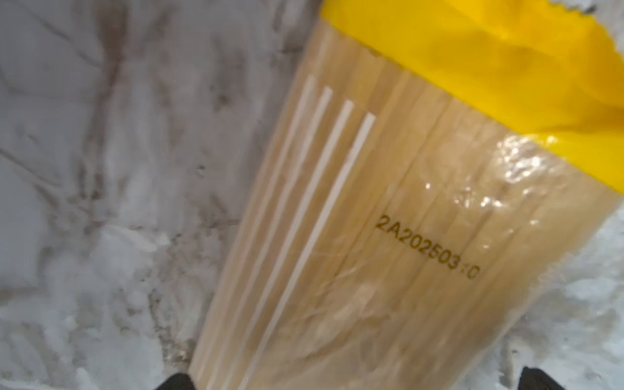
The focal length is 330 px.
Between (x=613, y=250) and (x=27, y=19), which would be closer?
(x=613, y=250)

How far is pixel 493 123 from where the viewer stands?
0.062 metres

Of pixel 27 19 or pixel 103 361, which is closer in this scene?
pixel 27 19

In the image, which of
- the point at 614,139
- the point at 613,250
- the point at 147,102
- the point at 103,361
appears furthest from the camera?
the point at 103,361

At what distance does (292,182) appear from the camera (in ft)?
0.279

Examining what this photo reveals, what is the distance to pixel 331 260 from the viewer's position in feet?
0.280

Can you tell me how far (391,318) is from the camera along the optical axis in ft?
0.273

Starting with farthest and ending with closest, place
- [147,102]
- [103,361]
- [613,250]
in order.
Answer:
[103,361] → [147,102] → [613,250]

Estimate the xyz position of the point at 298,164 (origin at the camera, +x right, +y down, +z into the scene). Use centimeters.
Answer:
(-0.3, -0.7, 8.3)

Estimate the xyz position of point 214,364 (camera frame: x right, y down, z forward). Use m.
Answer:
(-0.032, 0.054, 0.115)

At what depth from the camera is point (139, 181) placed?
0.451ft

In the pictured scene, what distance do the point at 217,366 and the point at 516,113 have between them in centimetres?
11.4

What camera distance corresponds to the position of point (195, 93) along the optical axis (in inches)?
4.58

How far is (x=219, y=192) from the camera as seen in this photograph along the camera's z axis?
12.5 centimetres

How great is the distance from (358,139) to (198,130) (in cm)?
6.8

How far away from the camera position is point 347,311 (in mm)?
87

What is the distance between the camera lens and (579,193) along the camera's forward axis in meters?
0.061

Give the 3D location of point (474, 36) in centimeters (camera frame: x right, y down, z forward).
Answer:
(3.3, -3.0, 6.4)

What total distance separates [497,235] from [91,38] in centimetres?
14.2

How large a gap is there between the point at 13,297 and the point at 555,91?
0.255 metres

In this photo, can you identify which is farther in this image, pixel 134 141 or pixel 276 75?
pixel 134 141

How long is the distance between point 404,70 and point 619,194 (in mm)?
52

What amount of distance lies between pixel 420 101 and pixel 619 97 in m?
0.039
